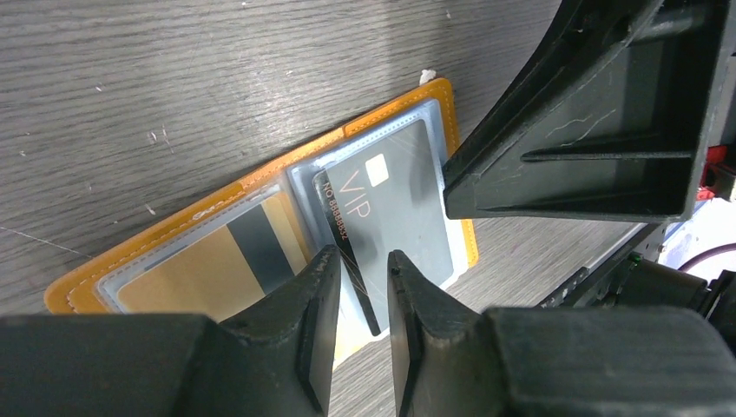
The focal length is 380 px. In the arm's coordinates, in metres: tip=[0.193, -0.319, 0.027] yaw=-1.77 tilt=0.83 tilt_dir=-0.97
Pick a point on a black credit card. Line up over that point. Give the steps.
Black credit card: pixel (379, 193)
Going straight down, the gripper lands at: (357, 253)
Gap right in the image ≈ 0.010 m
Gap up in the image ≈ 0.023 m
Image right, in the arm's axes = (cos(yaw), sin(yaw)) = (cos(-1.77), sin(-1.77)) = (-0.198, -0.980)
Image up, in the arm's axes = (-sin(yaw), cos(yaw)) = (0.980, -0.198)
Move = gap right × image right + gap up × image up = 0.010 × (-0.198, -0.980) + 0.023 × (0.980, -0.198) = (0.021, -0.014) m
New position = tip + move = (0.193, -0.319) + (0.021, -0.014) = (0.214, -0.333) m
Length of the move = √(0.021² + (-0.014)²) = 0.025 m
Lined up before the move (within 0.02 m)? 0.025 ≥ 0.02, so no
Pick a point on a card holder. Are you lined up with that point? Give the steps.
Card holder: pixel (187, 267)
Going straight down, the gripper lands at: (357, 253)
Gap right in the image ≈ -0.063 m
Gap up in the image ≈ 0.013 m, after correcting for the viewing angle (in raw pixels, the point is below the landing spot)
Image right, in the arm's axes = (cos(yaw), sin(yaw)) = (cos(-1.77), sin(-1.77)) = (-0.198, -0.980)
Image up, in the arm's axes = (-sin(yaw), cos(yaw)) = (0.980, -0.198)
Move = gap right × image right + gap up × image up = -0.063 × (-0.198, -0.980) + 0.013 × (0.980, -0.198) = (0.025, 0.059) m
New position = tip + move = (0.193, -0.319) + (0.025, 0.059) = (0.218, -0.260) m
Length of the move = √(0.025² + 0.059²) = 0.064 m
Lined up (within 0.02 m)? 0.064 ≥ 0.02, so no
